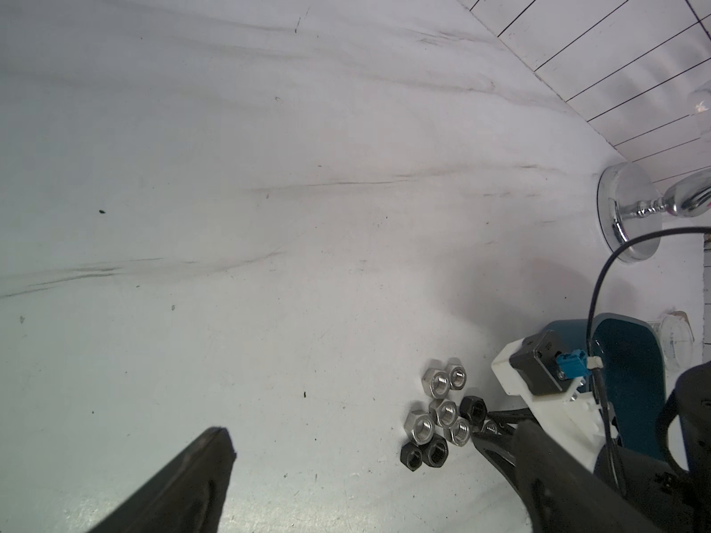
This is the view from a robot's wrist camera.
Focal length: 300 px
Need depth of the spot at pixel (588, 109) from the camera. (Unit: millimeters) 437
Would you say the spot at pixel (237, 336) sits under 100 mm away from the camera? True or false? false
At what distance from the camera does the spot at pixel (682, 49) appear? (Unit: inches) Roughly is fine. 14
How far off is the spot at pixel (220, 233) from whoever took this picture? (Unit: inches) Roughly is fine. 9
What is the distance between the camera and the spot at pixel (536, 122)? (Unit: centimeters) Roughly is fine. 40
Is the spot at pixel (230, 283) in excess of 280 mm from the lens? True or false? false
